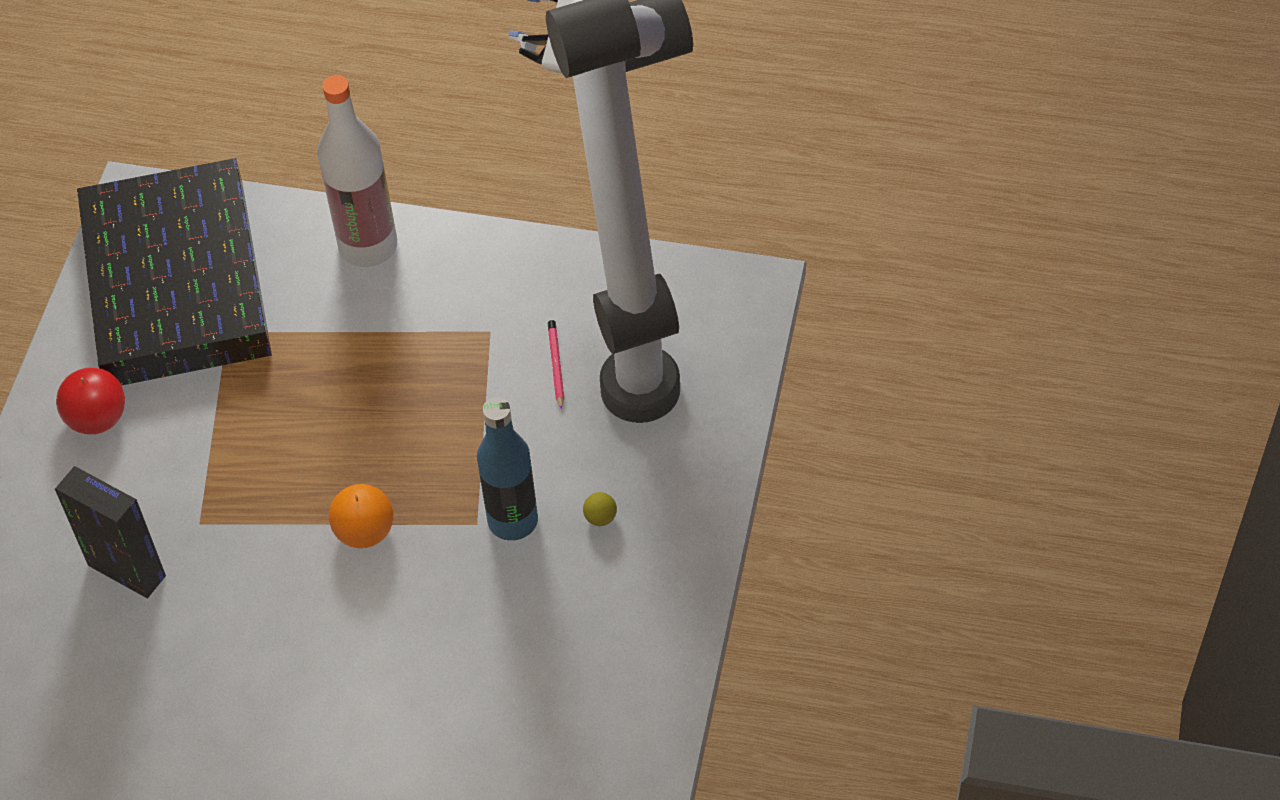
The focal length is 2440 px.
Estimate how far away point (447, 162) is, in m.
4.01
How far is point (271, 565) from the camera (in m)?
2.83
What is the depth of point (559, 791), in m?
2.66
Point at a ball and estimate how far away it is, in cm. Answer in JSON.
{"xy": [599, 509], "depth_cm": 282.0}
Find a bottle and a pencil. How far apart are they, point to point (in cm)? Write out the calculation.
Bottle: at (355, 181), depth ~ 293.8 cm
Pencil: at (556, 362), depth ~ 297.2 cm
Offset in the image plane ~ 32.4 cm
Depth offset = 297.2 - 293.8 = 3.4 cm
Straight-line distance = sqrt(offset in the image plane**2 + depth offset**2) = sqrt(32.4**2 + 3.4**2) = 32.6 cm
